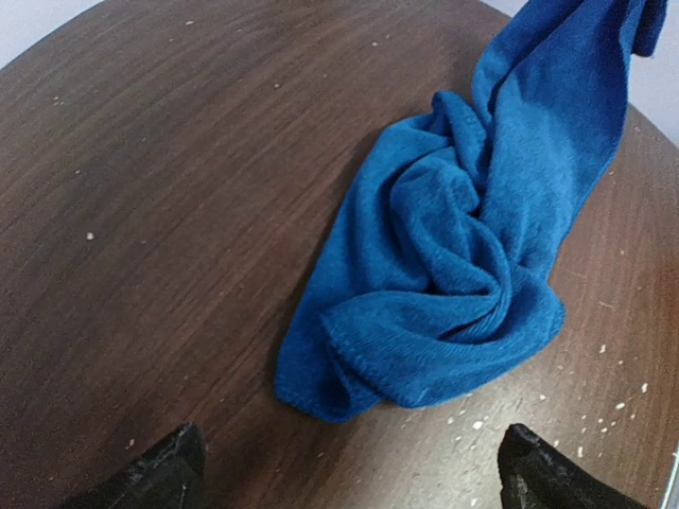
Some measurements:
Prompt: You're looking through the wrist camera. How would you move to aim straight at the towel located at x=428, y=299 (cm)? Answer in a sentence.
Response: Move 3.1 cm right and 1.3 cm up.

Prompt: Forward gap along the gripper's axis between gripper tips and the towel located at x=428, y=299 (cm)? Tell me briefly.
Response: Estimated 6.5 cm.

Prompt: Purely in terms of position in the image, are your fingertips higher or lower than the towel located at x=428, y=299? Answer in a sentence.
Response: The fingertips are lower in the image.

